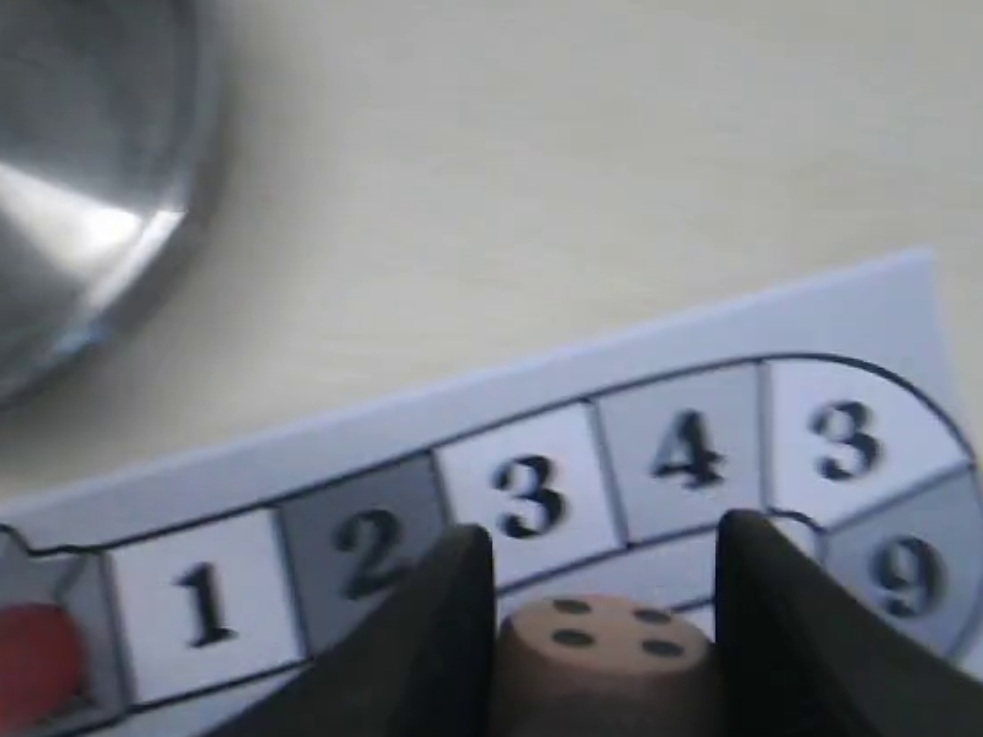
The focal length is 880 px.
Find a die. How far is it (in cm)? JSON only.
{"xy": [603, 716], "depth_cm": 9.4}
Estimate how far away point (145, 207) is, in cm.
25.7
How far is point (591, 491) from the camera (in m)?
0.249
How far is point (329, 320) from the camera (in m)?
0.255
